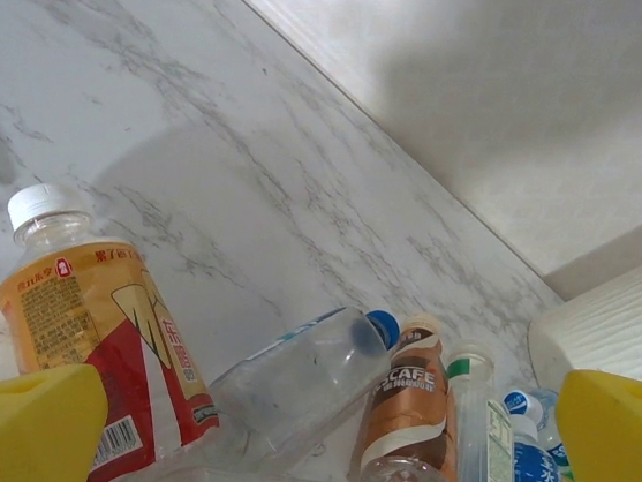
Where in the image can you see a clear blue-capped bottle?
(304,379)

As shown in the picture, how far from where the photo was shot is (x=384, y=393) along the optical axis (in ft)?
0.975

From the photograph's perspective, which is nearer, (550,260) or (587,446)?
(587,446)

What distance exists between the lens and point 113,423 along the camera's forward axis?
156 mm

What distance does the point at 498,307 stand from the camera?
0.573 m

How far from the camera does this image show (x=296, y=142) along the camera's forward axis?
437mm

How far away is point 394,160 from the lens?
0.575 meters

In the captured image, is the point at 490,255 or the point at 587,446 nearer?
the point at 587,446

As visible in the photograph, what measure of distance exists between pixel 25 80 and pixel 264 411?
236mm

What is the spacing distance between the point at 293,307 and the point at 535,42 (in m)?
0.415

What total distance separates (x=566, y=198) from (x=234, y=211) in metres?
0.528

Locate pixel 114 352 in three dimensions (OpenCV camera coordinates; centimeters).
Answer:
(-7.6, 4.1, 16.5)

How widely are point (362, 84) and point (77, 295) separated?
0.473 metres

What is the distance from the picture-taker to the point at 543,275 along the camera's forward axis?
767 millimetres

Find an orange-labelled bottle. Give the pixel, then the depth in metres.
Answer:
(97, 323), 0.167 metres

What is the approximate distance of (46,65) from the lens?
0.283 metres

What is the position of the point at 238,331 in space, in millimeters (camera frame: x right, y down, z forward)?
(-52, 57, 282)

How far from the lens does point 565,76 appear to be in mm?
526

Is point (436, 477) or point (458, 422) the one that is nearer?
point (436, 477)
